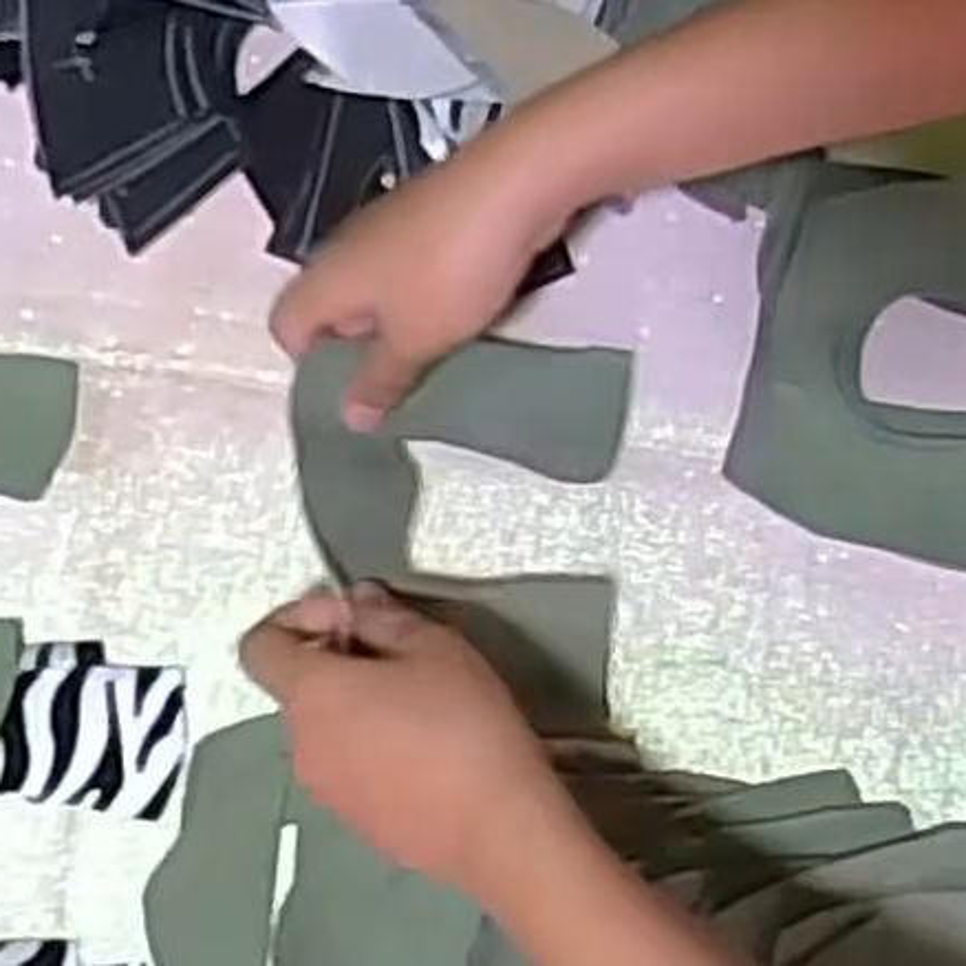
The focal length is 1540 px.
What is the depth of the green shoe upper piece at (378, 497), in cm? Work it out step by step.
Endpoints: (539, 344), (539, 731)
Physical size ≈ 13.7 cm
Size in the image = 731 - 344 = 387 px
Distance = focal length × physical size / size in the image = 1540 × 13.7 / 387 = 54.5 cm
